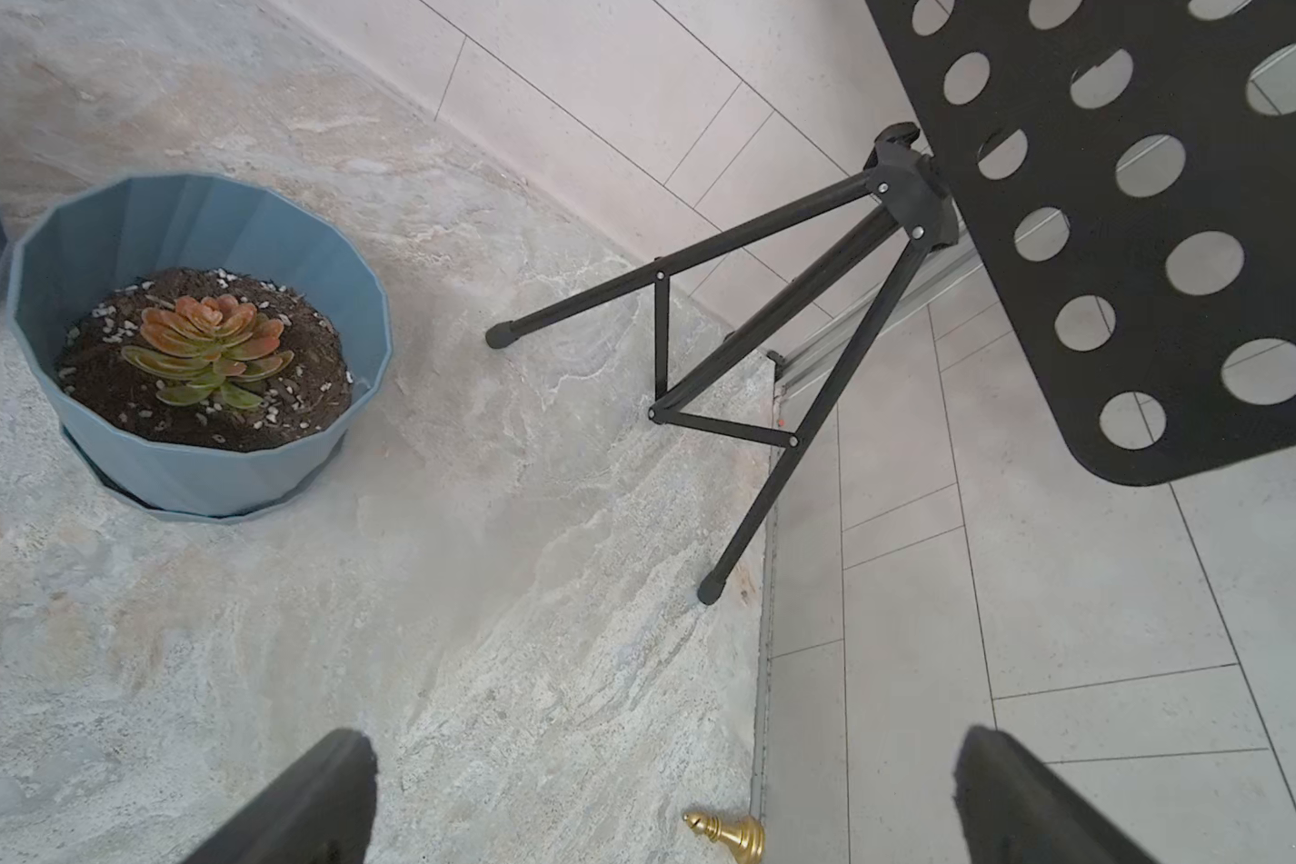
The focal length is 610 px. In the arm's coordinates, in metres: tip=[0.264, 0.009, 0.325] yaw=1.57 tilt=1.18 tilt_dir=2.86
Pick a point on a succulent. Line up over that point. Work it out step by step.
Succulent: at (212, 340)
Where the gripper would land: (317, 846)
Error right in the image ≈ -0.121 m
Error up in the image ≈ 0.184 m
Image right, in the arm's axes = (cos(yaw), sin(yaw)) = (cos(1.57), sin(1.57)) = (0.001, 1.000)
Image up, in the arm's axes = (-sin(yaw), cos(yaw)) = (-1.000, 0.001)
Move = error right · image right + error up · image up = -0.121 · (0.001, 1.000) + 0.184 · (-1.000, 0.001) = (-0.184, -0.121) m
Goal = tip + move = (0.264, 0.009) + (-0.184, -0.121) = (0.080, -0.112) m
Distance to move = √((-0.184)² + (-0.121)²) = 0.220 m
Lined up already (within 0.02 m)? 0.220 ≥ 0.02, so no
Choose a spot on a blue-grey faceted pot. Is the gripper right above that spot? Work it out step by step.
Blue-grey faceted pot: at (139, 226)
Where the gripper would land: (317, 846)
Error right in the image ≈ -0.166 m
Error up in the image ≈ 0.223 m
Image right, in the arm's axes = (cos(yaw), sin(yaw)) = (cos(1.57), sin(1.57)) = (0.001, 1.000)
Image up, in the arm's axes = (-sin(yaw), cos(yaw)) = (-1.000, 0.001)
Move = error right · image right + error up · image up = -0.166 · (0.001, 1.000) + 0.223 · (-1.000, 0.001) = (-0.223, -0.166) m
Goal = tip + move = (0.264, 0.009) + (-0.223, -0.166) = (0.041, -0.157) m
Distance to move = √((-0.223)² + (-0.166)²) = 0.278 m
Lined up (within 0.02 m)? 0.278 ≥ 0.02, so no
